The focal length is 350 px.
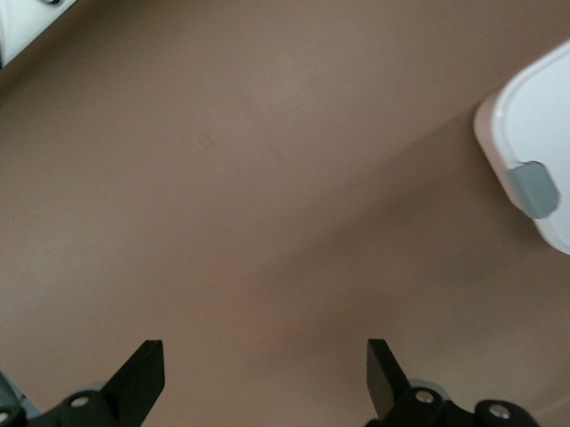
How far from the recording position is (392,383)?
116 millimetres

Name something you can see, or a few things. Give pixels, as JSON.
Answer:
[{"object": "box", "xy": [534, 133]}]

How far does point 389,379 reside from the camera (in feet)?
0.386

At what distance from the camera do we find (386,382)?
0.118 m

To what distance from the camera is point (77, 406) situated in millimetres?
98

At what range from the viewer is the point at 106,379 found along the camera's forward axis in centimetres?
53.5

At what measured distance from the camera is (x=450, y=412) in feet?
0.325

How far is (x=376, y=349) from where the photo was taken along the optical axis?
0.138 m
